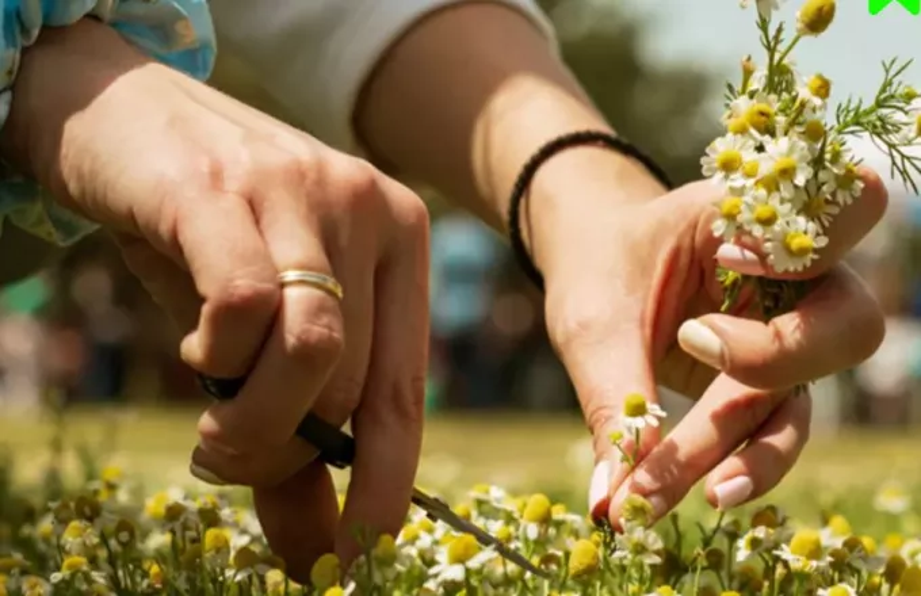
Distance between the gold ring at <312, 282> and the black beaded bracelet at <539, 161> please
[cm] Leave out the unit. 24.1
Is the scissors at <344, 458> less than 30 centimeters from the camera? no
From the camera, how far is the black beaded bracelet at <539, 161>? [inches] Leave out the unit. 31.8
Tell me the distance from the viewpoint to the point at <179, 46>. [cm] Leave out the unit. 74.1
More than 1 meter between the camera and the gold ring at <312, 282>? no
